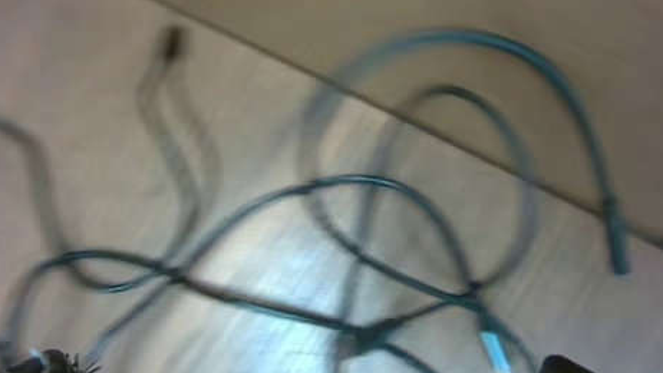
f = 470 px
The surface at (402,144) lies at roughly 290 mm from the camera.
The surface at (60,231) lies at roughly 318 mm from the camera.
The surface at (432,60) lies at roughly 296 mm from the camera.
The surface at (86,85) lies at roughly 334 mm from the camera.
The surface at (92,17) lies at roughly 342 mm from the camera.
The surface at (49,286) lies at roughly 313 mm from the camera.
